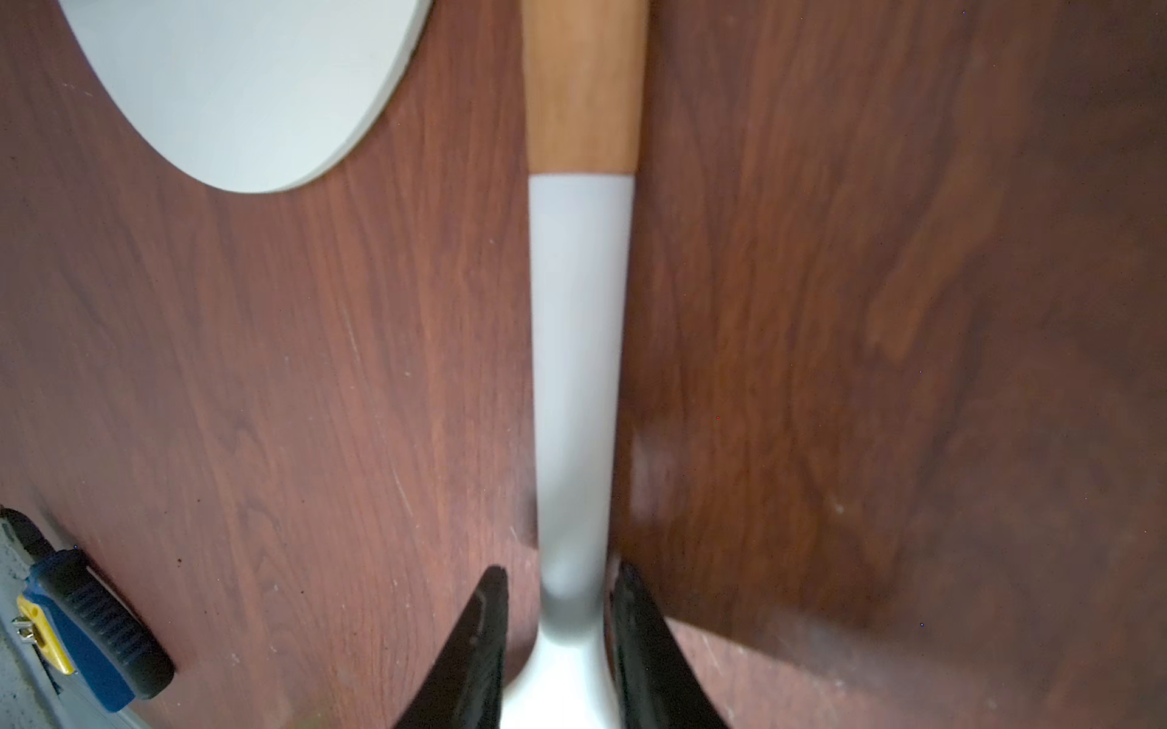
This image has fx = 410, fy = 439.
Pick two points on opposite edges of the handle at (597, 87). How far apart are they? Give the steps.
Physical span ≈ 1.8 cm
Edge pixels: (524, 87), (642, 87)
Apparent span = 642 - 524 = 118 px
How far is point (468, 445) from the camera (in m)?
0.103
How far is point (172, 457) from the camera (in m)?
0.173
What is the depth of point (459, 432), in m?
0.104
